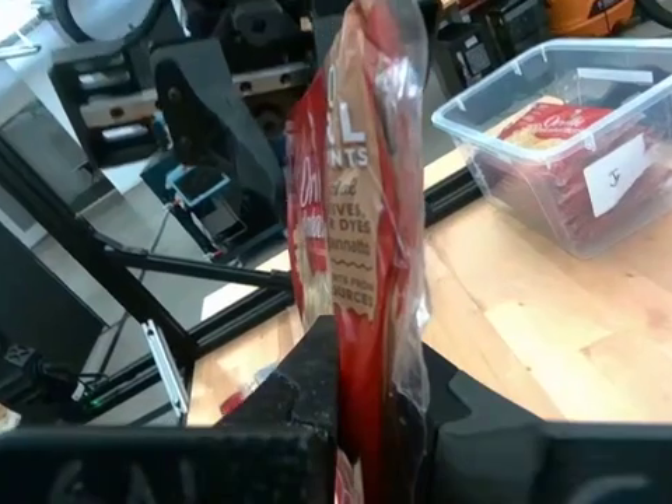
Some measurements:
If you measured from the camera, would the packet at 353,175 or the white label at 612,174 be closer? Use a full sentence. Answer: The nearer to the camera, of the packet at 353,175 and the white label at 612,174, is the packet.
